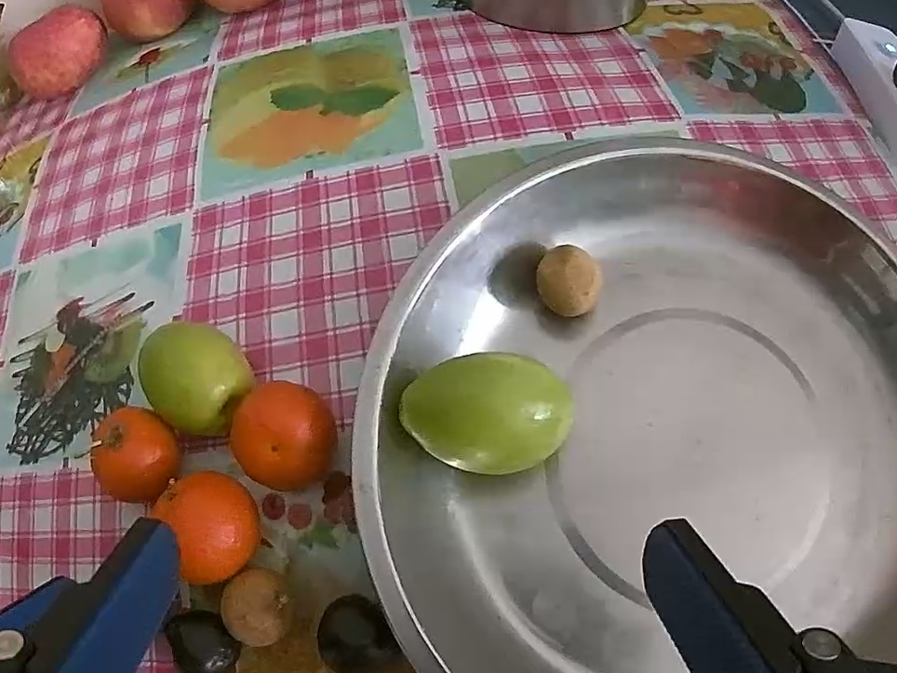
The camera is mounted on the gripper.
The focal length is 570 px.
- Answer with the object that is smaller in real life, the small round fruit near (567, 280) or the mango.
- The small round fruit
- On screen, relative to the mango, is the small round fruit near (567, 280) up or down?
- Up
